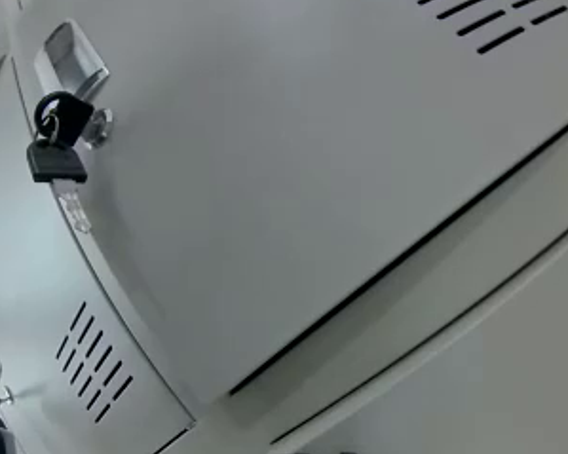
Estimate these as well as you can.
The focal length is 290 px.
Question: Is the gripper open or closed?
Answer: Can't tell; the gripper isn't clearly visible

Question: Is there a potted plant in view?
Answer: No

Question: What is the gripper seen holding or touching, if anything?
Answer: Nothing that can be seen

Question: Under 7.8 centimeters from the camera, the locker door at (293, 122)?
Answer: no

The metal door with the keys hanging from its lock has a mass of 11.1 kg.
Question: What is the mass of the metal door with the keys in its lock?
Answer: 11.1 kg

